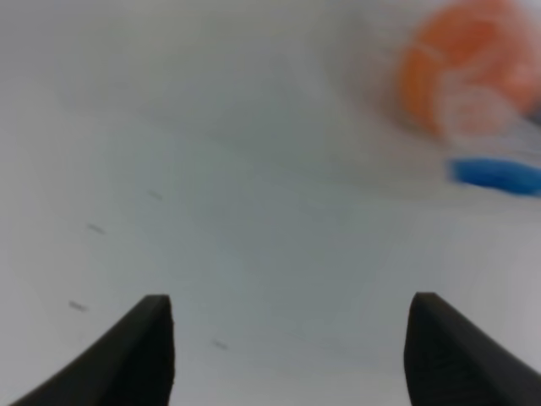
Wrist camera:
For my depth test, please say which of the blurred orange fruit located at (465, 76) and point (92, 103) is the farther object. The blurred orange fruit located at (465, 76)
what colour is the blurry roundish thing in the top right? orange
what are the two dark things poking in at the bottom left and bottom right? gripper fingers
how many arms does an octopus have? eight
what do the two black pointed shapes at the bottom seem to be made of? plastic or rubber
